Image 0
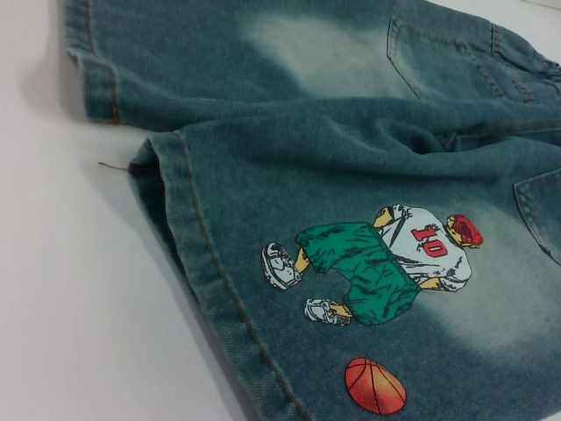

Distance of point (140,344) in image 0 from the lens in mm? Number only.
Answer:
198
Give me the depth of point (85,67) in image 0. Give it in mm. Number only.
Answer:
250
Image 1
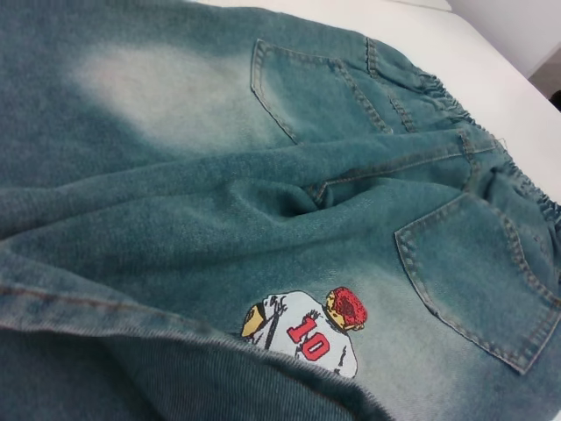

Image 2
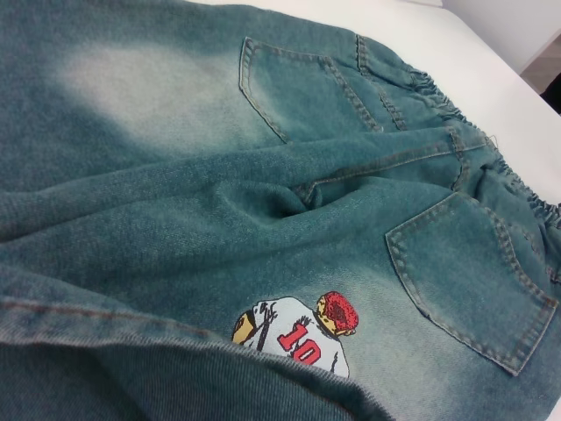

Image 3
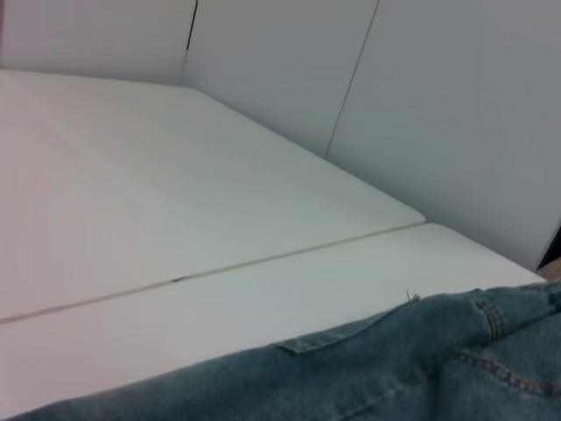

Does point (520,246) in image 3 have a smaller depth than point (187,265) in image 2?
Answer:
No
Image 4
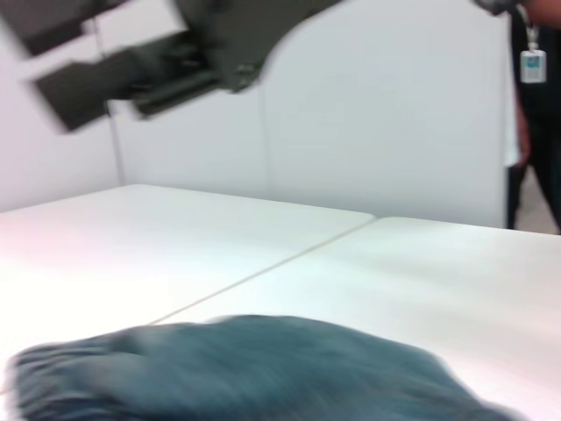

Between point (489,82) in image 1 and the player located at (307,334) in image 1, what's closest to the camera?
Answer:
player located at (307,334) in image 1
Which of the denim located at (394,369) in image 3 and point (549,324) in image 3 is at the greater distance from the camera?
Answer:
point (549,324) in image 3
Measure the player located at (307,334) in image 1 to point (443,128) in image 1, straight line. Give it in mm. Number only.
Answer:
295
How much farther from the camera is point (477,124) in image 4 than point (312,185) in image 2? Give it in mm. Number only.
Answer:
390
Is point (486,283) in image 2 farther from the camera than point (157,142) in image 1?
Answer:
Yes
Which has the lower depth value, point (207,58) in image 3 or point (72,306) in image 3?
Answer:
point (72,306) in image 3
